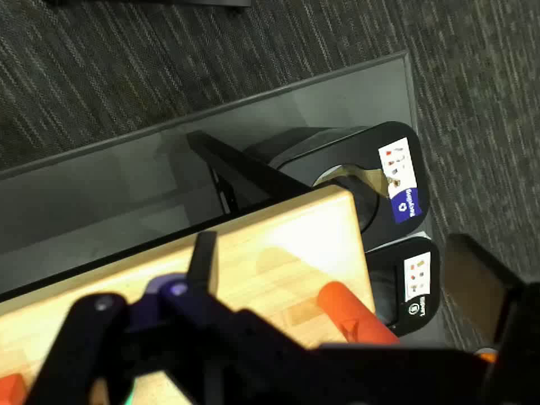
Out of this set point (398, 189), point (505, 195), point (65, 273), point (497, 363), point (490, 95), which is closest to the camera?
point (497, 363)

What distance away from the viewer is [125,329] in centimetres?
10.2

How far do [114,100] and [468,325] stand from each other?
1.992m

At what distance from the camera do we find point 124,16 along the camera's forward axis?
1180 mm

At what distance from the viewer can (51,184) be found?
1.282 m

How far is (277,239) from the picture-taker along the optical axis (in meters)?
0.436

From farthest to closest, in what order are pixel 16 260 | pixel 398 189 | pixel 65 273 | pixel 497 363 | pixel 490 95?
1. pixel 490 95
2. pixel 16 260
3. pixel 398 189
4. pixel 65 273
5. pixel 497 363

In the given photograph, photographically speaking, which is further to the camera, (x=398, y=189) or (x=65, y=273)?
(x=398, y=189)

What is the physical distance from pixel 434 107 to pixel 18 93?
1503 millimetres

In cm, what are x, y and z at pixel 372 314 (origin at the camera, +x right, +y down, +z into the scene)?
(10.1, 11.1, 41.2)

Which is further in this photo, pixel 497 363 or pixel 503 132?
pixel 503 132

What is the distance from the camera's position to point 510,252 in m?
2.097

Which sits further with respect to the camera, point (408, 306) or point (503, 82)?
point (503, 82)

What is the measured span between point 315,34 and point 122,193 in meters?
0.862

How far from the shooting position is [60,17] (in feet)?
3.693

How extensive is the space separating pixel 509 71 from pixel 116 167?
164.0cm

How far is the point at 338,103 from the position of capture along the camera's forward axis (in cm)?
156.4

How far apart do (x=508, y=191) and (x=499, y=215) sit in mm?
118

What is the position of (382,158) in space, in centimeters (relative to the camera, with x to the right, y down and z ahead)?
(28.8, -11.2, 107.2)

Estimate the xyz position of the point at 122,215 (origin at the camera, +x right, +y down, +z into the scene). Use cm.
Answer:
(-50.2, 4.3, 138.6)

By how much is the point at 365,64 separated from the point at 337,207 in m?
1.243

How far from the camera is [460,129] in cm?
179.7

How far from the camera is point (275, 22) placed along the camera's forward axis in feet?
4.542
